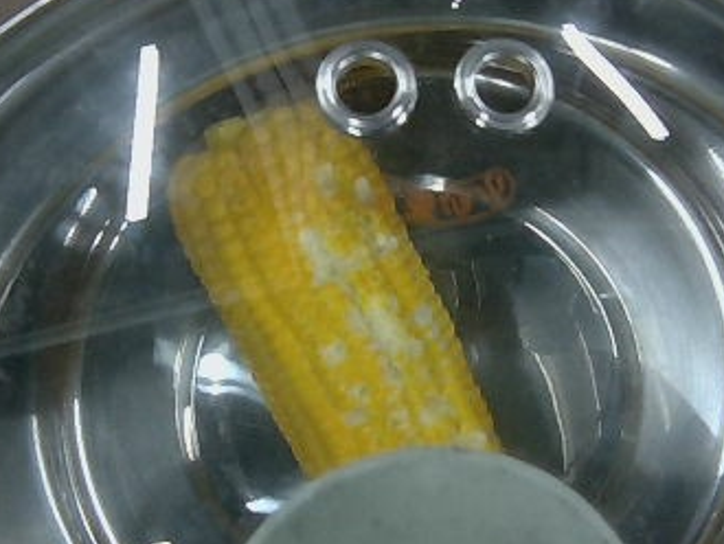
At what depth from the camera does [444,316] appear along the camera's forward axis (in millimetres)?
252

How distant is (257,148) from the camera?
0.22 m

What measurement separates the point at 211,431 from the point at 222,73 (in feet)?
0.35

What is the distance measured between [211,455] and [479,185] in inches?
3.97

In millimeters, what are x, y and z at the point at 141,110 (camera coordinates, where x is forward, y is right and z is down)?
(202, -44, -32)

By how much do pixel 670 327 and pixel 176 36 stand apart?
0.15 meters

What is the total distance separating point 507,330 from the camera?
28.8 centimetres

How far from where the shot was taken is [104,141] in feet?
0.66

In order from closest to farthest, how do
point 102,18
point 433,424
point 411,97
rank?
point 102,18, point 411,97, point 433,424

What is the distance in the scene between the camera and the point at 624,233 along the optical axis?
270mm

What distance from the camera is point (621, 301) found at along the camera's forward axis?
10.91 inches

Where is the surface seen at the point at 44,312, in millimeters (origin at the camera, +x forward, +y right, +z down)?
(224, -70, 9)

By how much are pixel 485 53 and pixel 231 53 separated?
2.02 inches

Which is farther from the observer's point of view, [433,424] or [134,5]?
[433,424]

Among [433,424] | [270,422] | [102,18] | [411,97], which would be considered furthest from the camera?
[270,422]

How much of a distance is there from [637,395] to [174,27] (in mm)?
159

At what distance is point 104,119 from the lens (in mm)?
198

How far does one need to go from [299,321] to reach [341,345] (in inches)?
0.44

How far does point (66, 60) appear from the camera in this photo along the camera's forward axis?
7.37 inches

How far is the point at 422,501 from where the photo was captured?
0.16 meters

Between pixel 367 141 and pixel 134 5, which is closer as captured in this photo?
pixel 134 5

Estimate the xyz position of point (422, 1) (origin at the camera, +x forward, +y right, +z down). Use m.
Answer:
(0.195, 0.012, -0.052)

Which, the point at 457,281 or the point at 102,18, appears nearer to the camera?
the point at 102,18
